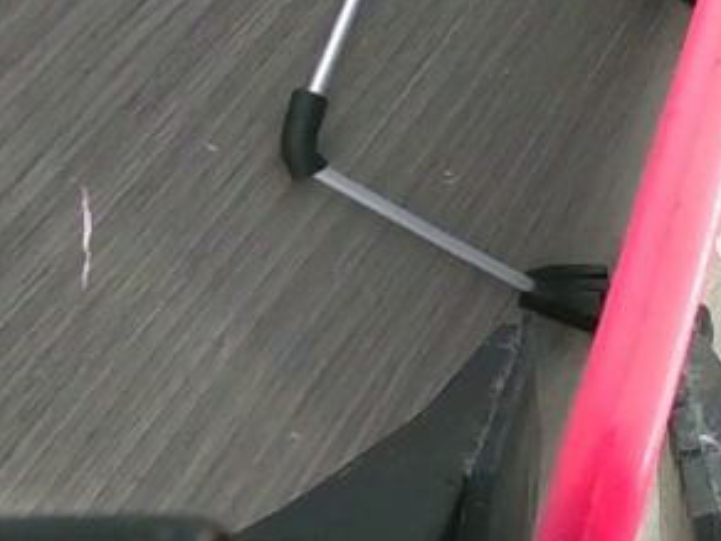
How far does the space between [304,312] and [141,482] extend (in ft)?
0.210

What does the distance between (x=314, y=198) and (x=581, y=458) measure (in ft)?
0.810

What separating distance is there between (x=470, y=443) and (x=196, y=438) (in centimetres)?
21.8

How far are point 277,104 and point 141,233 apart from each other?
0.182 feet

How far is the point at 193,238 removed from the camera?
1.027 ft

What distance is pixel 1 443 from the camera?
11.34 inches

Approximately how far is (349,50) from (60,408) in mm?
133

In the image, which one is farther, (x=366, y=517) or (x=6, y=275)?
(x=6, y=275)

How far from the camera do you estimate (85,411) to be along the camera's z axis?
29.7cm

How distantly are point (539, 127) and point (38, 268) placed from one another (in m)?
0.169

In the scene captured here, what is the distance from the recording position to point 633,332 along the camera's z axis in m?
0.090

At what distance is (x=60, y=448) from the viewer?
0.294 metres

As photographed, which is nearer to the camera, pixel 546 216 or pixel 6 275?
pixel 6 275

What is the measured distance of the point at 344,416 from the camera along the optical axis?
13.03 inches

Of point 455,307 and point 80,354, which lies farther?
point 455,307

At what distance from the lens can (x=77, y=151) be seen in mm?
300

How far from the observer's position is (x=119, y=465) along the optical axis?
301mm

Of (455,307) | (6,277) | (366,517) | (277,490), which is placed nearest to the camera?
(366,517)

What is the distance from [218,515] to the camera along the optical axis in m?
0.312

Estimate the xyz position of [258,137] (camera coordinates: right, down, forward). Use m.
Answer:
(-0.028, -0.039, 0.323)

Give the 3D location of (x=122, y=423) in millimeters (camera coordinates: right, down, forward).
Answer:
(-59, 40, 302)

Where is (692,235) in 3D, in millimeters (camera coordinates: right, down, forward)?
(29, -3, 90)

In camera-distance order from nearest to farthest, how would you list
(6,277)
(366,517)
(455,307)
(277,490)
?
1. (366,517)
2. (6,277)
3. (277,490)
4. (455,307)
